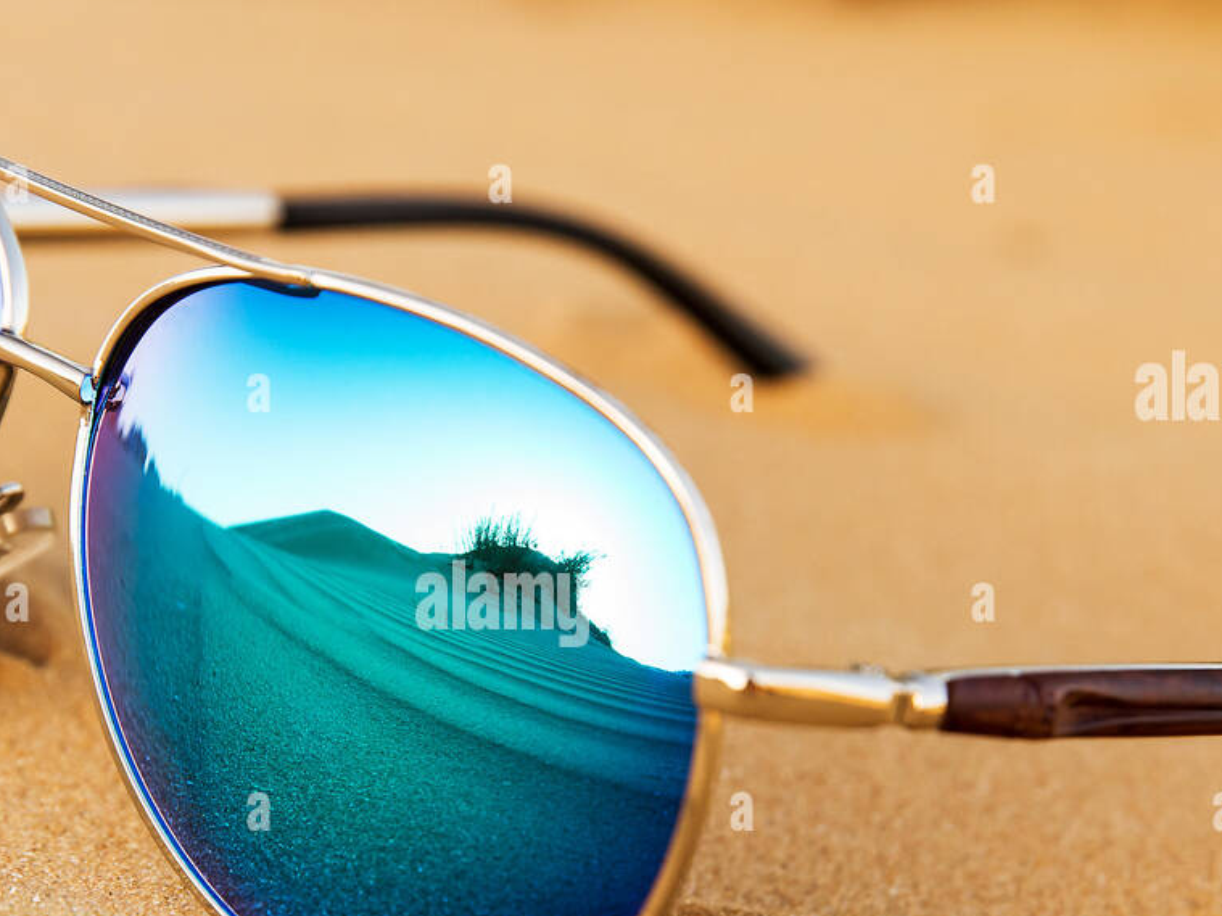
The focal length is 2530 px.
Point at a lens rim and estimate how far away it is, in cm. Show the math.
Location: (564, 382)
Opposite edges: (124, 313), (689, 865)
Span in pixels = √((689 - 124)² + (865 - 313)²) = 790 px
Physical span ≈ 5.0 cm
Distance from the camera = focal length × physical span / span in pixels = 2530 × 5.0 / 790 = 16.0 cm
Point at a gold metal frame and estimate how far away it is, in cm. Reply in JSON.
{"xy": [86, 396], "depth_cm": 18.6}
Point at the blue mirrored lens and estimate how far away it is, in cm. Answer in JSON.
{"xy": [388, 641], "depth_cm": 17.2}
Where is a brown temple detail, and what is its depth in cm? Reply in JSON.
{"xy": [1177, 702], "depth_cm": 15.9}
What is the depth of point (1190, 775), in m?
0.239
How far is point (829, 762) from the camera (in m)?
0.234
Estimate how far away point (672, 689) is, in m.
0.157
